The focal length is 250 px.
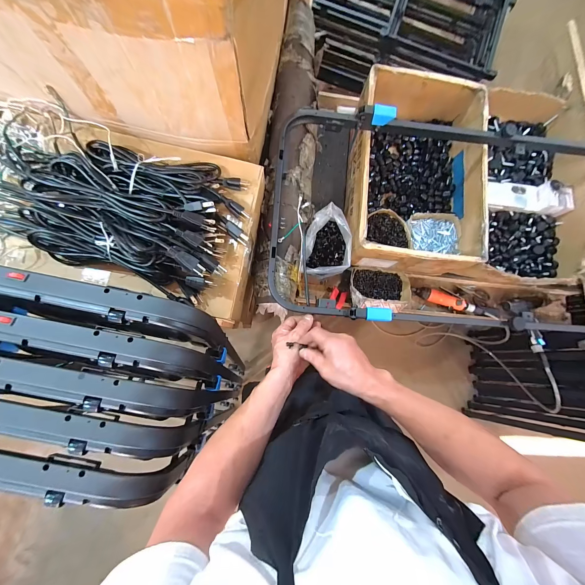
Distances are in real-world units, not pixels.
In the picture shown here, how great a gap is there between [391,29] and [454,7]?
62.6cm

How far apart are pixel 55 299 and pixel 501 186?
1.206 meters

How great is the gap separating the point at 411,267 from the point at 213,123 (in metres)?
0.614

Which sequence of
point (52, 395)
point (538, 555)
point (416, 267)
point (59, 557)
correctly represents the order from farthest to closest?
point (59, 557) → point (416, 267) → point (52, 395) → point (538, 555)

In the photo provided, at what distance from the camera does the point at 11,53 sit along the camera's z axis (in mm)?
400

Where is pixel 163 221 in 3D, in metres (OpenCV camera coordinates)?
(-0.231, -0.128, 0.453)

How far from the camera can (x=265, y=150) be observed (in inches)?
26.06

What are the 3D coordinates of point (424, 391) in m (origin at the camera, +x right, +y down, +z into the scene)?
(0.757, 0.570, 1.454)

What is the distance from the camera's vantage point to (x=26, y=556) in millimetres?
1247

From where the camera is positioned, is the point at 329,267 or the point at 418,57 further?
the point at 418,57

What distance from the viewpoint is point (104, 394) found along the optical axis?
1.210 ft

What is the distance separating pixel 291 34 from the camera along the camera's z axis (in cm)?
67.5

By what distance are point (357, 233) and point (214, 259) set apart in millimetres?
376

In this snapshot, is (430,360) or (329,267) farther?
(430,360)

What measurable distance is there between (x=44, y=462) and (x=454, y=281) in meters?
1.051

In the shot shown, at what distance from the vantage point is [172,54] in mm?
361

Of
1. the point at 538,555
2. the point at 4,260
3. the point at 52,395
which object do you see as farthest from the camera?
the point at 4,260

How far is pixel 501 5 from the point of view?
1298 mm

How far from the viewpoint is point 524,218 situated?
0.826m

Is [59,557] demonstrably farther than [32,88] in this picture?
Yes

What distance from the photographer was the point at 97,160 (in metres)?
0.493

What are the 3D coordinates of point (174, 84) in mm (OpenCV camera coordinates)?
(-189, -333, 404)

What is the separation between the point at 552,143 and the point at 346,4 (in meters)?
1.137
